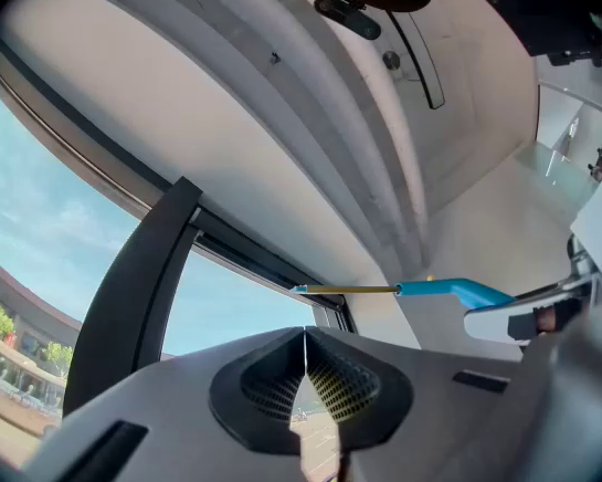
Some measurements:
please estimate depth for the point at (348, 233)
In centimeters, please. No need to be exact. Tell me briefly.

The point at (348, 233) appears at a camera distance of 64 cm.

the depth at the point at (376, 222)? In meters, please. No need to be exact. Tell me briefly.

The point at (376, 222) sits 0.94 m from the camera.

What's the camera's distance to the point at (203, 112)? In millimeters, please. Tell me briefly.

The camera sees the point at (203, 112) at a depth of 298 mm.

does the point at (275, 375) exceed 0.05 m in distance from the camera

Yes

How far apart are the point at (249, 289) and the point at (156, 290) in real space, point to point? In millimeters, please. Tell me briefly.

The real-world distance between the point at (249, 289) and the point at (156, 290) is approximately 415 mm.

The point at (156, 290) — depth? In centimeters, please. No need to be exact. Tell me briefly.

Relative to the camera, the point at (156, 290) sits at a depth of 21 cm.

